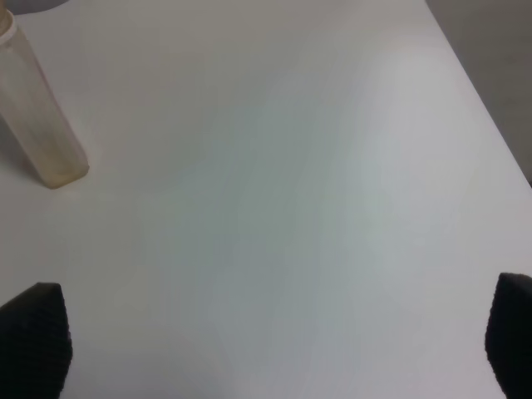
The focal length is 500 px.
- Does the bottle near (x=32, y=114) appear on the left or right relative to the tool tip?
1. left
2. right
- 1
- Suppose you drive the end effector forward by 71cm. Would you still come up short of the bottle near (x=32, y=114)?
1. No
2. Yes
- 1
